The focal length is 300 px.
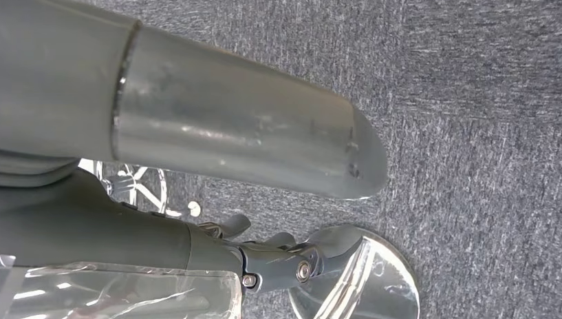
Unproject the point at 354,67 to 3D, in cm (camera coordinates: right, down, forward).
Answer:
(16.0, -20.1, 64.5)

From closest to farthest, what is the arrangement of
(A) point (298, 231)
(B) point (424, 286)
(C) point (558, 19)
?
(C) point (558, 19) → (B) point (424, 286) → (A) point (298, 231)

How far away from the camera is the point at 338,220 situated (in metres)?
0.71

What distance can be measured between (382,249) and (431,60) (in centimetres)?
40.6

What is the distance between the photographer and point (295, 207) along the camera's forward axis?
0.75 m

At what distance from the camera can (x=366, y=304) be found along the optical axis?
0.66 meters

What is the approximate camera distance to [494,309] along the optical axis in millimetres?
582

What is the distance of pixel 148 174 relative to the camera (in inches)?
33.88

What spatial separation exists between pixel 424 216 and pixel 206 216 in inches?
23.07

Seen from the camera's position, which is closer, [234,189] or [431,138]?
[431,138]

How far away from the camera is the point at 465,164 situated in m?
0.57

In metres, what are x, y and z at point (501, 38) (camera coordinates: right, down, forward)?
(0.392, -0.215, 0.523)

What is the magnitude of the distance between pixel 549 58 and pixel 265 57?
55.4 centimetres

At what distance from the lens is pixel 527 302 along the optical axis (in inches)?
21.91

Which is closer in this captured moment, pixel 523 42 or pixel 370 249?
pixel 523 42

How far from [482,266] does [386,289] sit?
195 mm

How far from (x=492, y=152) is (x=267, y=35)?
1.799 feet

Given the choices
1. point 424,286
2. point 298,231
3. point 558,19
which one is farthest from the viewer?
point 298,231

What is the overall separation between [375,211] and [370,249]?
0.287ft

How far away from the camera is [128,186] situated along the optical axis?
0.88 m

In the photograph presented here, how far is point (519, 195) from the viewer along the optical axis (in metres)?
0.54

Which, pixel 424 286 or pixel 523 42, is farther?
pixel 424 286

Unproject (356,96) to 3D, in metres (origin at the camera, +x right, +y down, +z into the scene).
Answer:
(0.166, -0.139, 0.652)
